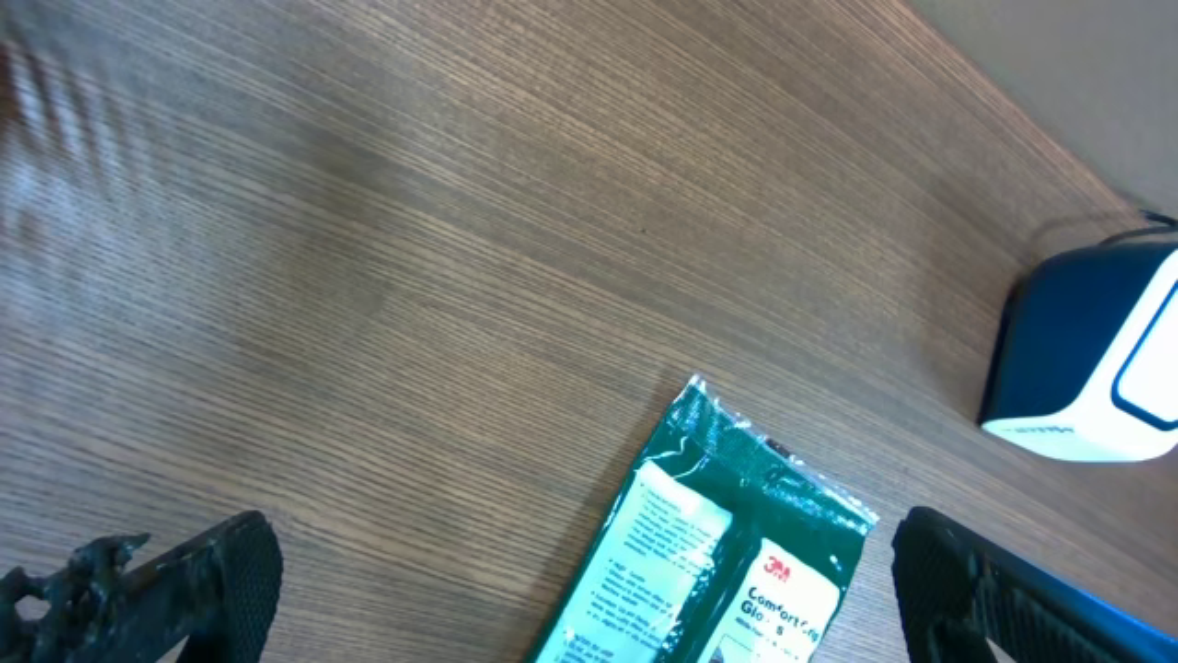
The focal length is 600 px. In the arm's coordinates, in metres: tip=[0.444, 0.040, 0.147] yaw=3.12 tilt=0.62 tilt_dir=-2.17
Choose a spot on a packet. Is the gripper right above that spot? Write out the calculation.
Packet: pixel (718, 568)
Spot straight below the gripper: (444, 436)
Offset right in the picture ≈ 0.123 m
Offset up in the picture ≈ -0.062 m
Picture right, in the arm's axes = (cos(yaw), sin(yaw)) = (cos(3.12), sin(3.12)) = (-1.000, 0.022)
Picture up, in the arm's axes = (-sin(yaw), cos(yaw)) = (-0.022, -1.000)
Move = offset right × picture right + offset up × picture up = 0.123 × (-1.000, 0.022) + (-0.062) × (-0.022, -1.000) = (-0.122, 0.065) m
Target = tip + move = (0.444, 0.040) + (-0.122, 0.065) = (0.322, 0.105) m
Distance to move = √((-0.122)² + 0.065²) = 0.138 m
Lined up (within 0.02 m)? 0.138 ≥ 0.02, so no
